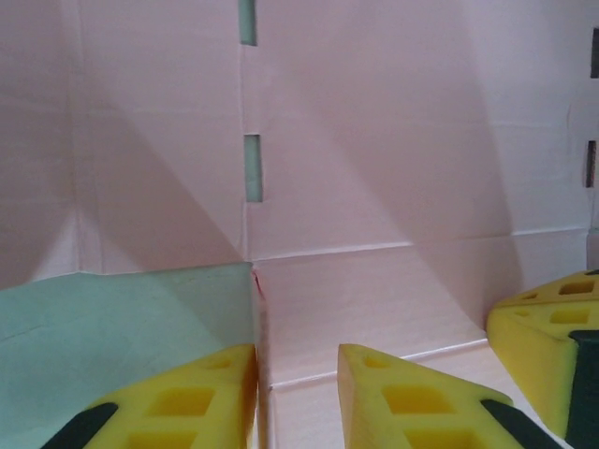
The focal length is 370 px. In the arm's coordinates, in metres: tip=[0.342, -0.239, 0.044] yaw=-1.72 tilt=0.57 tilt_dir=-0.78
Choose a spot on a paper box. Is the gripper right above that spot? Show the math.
Paper box: pixel (374, 168)
Spot straight below the gripper: (271, 339)
Error right in the image ≈ 0.035 m
Error up in the image ≈ 0.054 m
Image right, in the arm's axes = (cos(yaw), sin(yaw)) = (cos(-1.72), sin(-1.72)) = (-0.149, -0.989)
Image up, in the arm's axes = (-sin(yaw), cos(yaw)) = (0.989, -0.149)
Move = error right · image right + error up · image up = 0.035 · (-0.149, -0.989) + 0.054 · (0.989, -0.149) = (0.048, -0.043) m
New position = tip + move = (0.342, -0.239) + (0.048, -0.043) = (0.390, -0.282) m
Length of the move = √(0.048² + (-0.043)²) = 0.064 m
Lined up (within 0.02 m)? 0.064 ≥ 0.02, so no
